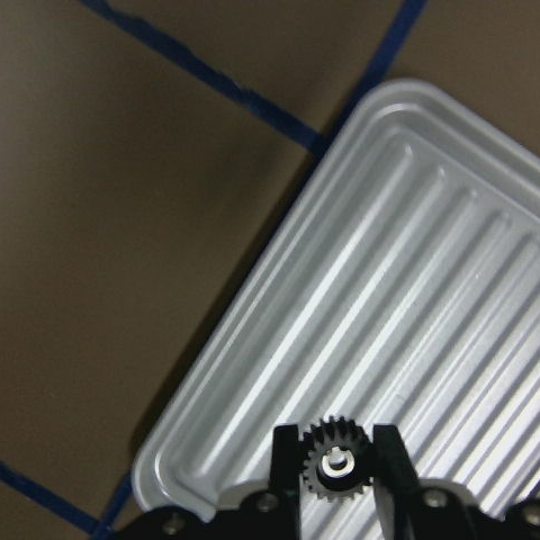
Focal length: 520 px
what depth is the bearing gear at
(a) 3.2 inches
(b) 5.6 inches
b
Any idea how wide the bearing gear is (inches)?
0.7 inches
